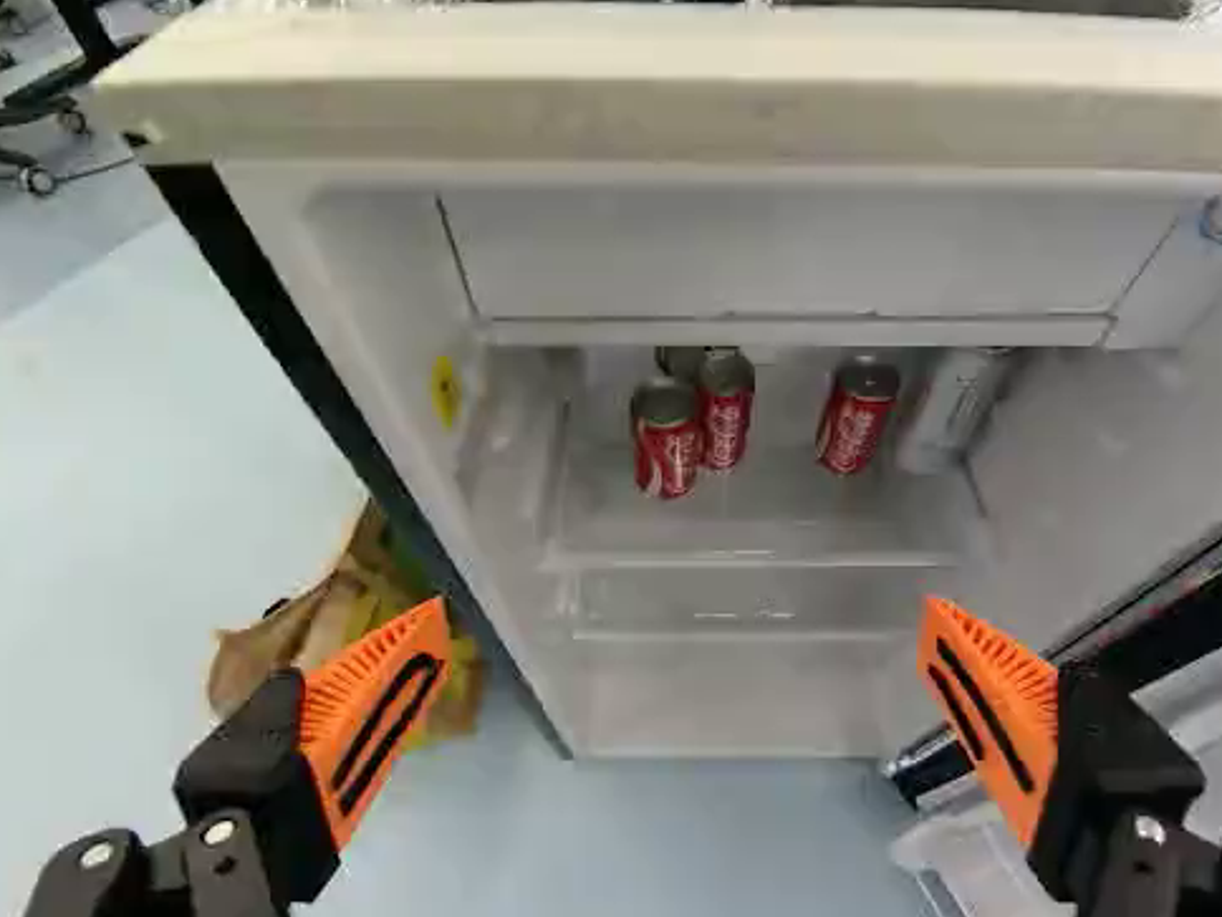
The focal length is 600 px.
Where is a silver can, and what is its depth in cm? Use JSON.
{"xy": [950, 407], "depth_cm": 49.4}
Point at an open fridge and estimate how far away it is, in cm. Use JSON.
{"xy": [781, 92], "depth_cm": 14.1}
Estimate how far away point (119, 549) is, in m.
0.975
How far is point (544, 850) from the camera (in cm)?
73.6
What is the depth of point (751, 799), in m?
0.771
